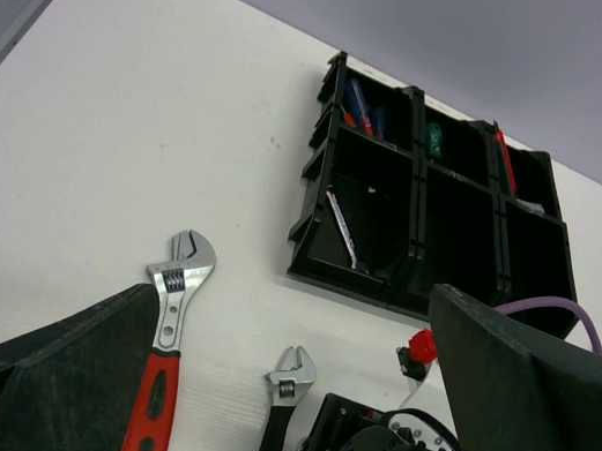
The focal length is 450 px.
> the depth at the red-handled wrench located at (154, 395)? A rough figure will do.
I'd estimate 15 in.
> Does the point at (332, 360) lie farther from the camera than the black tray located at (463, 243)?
No.
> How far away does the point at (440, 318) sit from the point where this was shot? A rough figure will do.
Roughly 5 in.
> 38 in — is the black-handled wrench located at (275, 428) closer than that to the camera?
Yes.
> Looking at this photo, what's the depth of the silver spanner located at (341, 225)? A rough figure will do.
About 21 in.
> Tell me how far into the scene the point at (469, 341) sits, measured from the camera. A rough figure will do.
It's about 4 in away.
